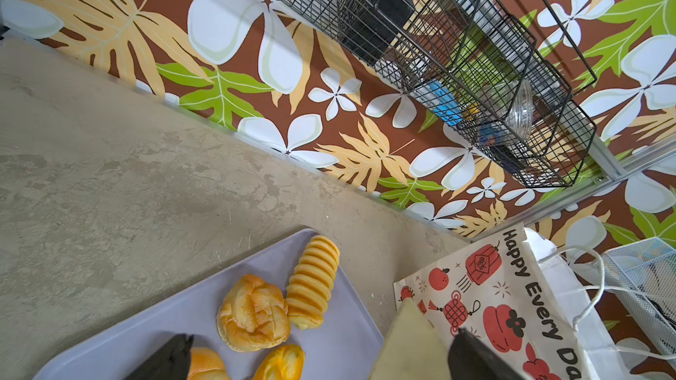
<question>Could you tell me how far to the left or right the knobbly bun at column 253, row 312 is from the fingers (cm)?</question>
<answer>Left: 8.7 cm.</answer>
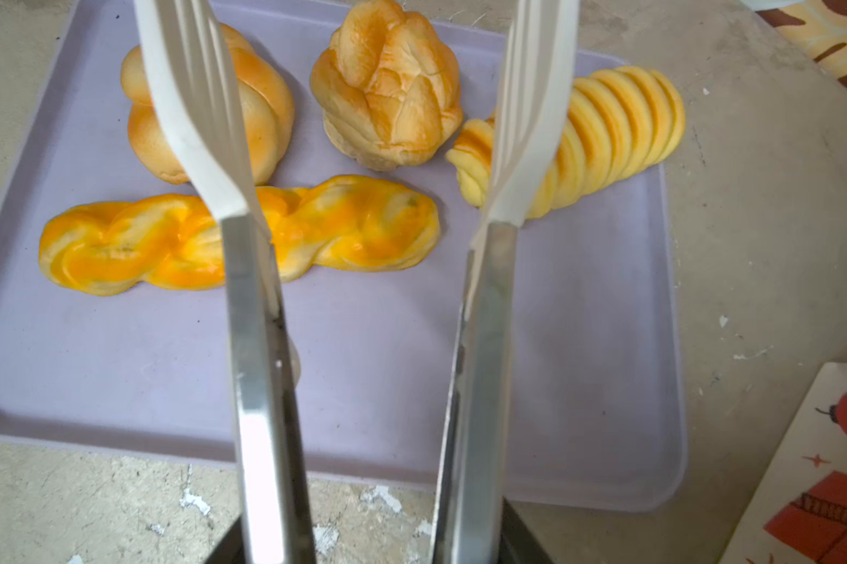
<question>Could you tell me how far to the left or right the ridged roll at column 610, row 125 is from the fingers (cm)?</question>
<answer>Right: 13.2 cm.</answer>
